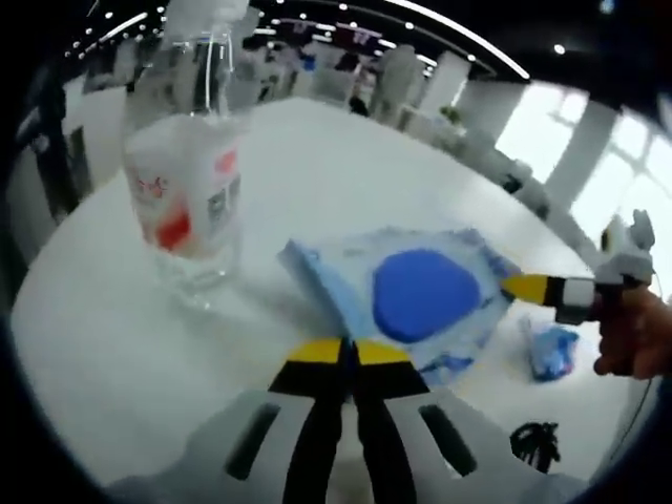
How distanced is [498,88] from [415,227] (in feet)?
18.200

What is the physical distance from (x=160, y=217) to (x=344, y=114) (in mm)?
761

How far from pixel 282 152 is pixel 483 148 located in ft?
8.245

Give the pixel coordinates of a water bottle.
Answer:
(189, 189)

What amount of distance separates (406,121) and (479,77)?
163.49 inches

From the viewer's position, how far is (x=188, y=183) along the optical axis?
63 millimetres

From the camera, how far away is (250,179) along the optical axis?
0.810ft

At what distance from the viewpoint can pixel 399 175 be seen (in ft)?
1.327

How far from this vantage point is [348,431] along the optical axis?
0.103 m

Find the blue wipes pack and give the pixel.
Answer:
[415,296]

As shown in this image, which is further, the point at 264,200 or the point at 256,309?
the point at 264,200

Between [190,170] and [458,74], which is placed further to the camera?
[458,74]

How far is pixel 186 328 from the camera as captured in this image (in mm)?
113

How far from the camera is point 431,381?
0.121m

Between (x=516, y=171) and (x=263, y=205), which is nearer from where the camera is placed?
(x=263, y=205)

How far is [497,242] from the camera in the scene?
1.217ft

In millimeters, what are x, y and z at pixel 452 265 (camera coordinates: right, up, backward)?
(98, -16, -187)

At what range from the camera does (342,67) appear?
5.880ft

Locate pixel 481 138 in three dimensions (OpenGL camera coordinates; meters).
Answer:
(1.575, 1.259, -1.999)
